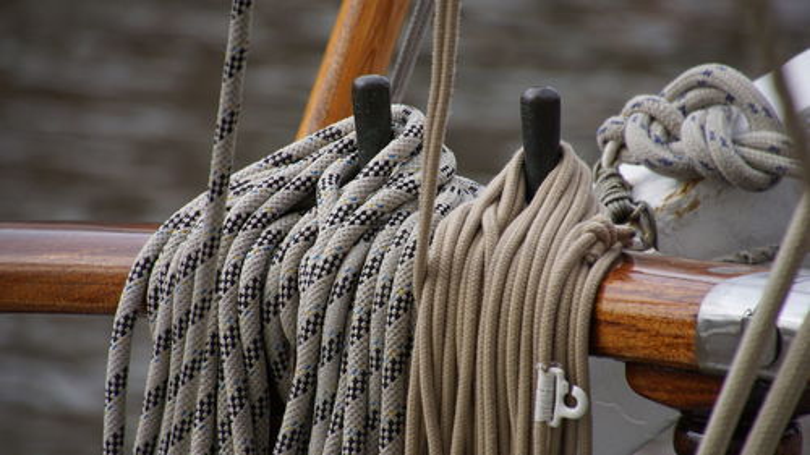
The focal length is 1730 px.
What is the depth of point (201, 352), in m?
1.327
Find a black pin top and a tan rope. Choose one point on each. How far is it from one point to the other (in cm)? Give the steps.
Black pin top: at (540, 135), depth ≈ 126.0 cm
Tan rope: at (509, 314), depth ≈ 120.8 cm
Gap across the image ≈ 13.0 cm
Depth gap = 126.0 - 120.8 = 5.2 cm
Straight-line distance = √(gap across the image² + depth gap²) = √(13.0² + 5.2²) = 14.0 cm
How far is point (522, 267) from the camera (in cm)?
121.5
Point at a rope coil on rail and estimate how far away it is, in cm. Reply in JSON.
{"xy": [285, 301], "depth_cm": 129.7}
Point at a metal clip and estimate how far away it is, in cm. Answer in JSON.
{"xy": [556, 397], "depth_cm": 119.2}
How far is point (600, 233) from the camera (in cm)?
122.7
